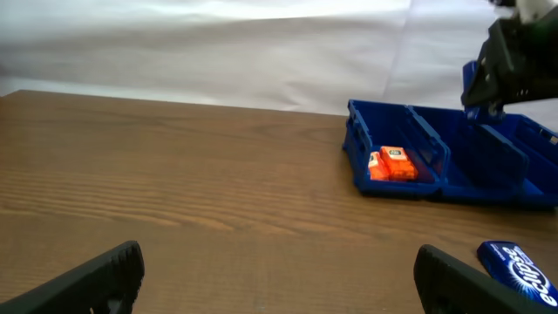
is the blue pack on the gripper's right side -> yes
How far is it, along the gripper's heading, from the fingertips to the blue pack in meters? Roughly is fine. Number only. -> 0.14
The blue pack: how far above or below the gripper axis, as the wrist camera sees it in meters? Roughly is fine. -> 0.14 down
